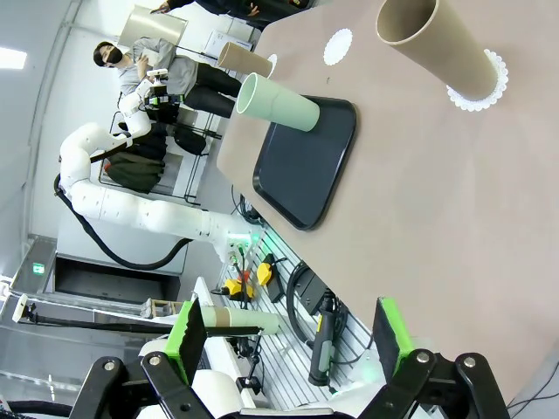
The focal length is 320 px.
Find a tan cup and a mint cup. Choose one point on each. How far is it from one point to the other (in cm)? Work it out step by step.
Tan cup: pixel (424, 30), depth ≈ 23.3 cm
Mint cup: pixel (263, 99), depth ≈ 56.9 cm
Offset across the image ≈ 17.3 cm
Depth offset = 56.9 - 23.3 = 33.6 cm
Straight-line distance = √(offset across the image² + depth offset²) = √(17.3² + 33.6²) = 37.8 cm
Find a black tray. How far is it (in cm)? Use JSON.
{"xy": [300, 165], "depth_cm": 67.6}
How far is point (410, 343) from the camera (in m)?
0.098
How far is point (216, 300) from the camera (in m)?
1.337
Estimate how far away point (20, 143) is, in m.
2.741
